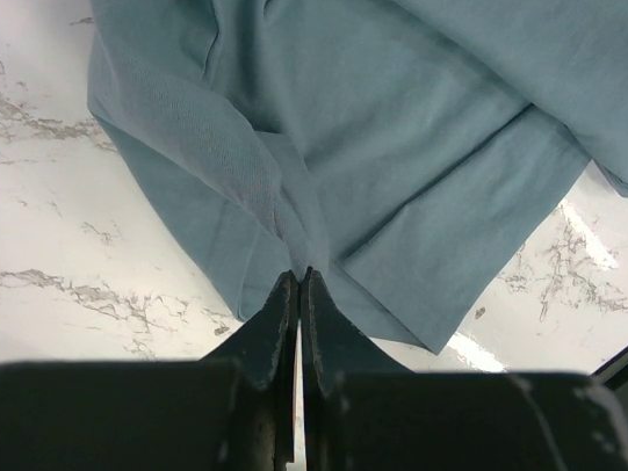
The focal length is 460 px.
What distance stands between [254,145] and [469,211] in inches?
6.93

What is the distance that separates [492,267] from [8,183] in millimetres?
308

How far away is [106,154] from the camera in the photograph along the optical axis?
0.806 ft

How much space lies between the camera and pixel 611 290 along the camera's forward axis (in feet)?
1.17

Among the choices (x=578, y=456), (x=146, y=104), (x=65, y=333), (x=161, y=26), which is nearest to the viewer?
(x=578, y=456)

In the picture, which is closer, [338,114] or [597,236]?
[338,114]

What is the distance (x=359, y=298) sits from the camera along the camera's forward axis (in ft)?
1.04

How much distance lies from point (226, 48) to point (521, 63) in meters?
0.16

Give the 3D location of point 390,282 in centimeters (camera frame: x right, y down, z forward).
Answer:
(5.2, 3.2, 31.3)

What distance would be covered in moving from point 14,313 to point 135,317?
0.236ft

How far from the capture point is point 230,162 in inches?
6.80

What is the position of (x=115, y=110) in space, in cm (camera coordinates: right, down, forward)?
(-8.5, -5.4, 19.1)

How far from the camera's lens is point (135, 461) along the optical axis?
0.03m

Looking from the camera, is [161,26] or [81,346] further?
[81,346]

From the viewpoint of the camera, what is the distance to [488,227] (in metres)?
0.31

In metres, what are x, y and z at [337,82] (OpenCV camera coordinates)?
(0.013, -0.085, 0.250)

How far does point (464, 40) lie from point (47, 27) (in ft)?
0.71

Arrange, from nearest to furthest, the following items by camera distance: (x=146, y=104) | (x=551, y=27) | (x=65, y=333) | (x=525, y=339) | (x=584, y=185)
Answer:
1. (x=146, y=104)
2. (x=551, y=27)
3. (x=65, y=333)
4. (x=584, y=185)
5. (x=525, y=339)

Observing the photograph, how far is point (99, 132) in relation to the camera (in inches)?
9.45

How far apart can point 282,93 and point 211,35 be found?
4.7 centimetres

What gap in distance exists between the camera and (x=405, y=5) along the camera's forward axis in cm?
23.4

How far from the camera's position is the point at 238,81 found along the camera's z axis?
0.24m

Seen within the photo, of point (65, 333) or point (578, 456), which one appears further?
point (65, 333)
